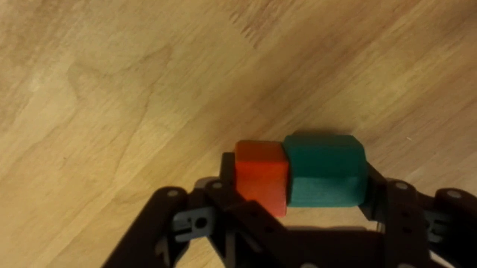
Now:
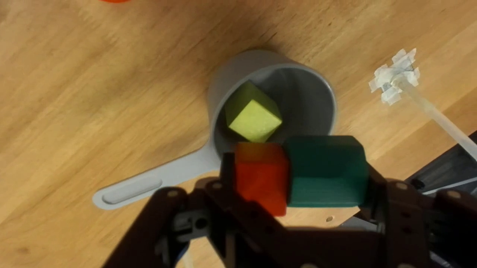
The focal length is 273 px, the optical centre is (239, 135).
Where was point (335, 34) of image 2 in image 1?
out of view
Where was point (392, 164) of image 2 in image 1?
out of view
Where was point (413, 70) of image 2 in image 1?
out of view
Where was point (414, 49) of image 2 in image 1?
out of view
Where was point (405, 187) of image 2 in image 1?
on the gripper
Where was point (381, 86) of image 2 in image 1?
out of view
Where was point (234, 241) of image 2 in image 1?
on the gripper
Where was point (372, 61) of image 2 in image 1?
out of view
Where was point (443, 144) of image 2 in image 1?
out of view
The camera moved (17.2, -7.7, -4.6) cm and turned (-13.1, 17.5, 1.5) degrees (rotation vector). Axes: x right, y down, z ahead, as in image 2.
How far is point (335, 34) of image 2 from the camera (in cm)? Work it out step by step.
Same point in image 1: out of view, so can't triangulate
Depth by eye ≈ 21.5 cm
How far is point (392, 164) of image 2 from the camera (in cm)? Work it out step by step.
Same point in image 1: out of view, so can't triangulate
Depth by eye ≈ 31.8 cm
